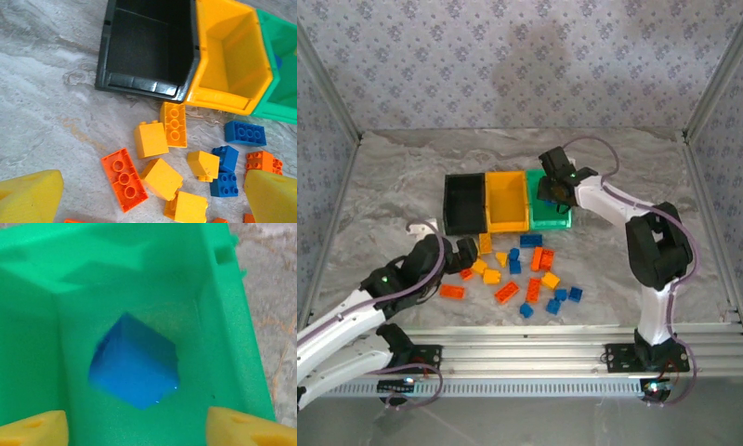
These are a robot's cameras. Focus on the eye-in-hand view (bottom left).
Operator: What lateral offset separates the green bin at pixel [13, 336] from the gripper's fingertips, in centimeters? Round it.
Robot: 6 left
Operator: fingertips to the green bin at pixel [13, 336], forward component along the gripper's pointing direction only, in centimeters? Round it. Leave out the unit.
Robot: 5
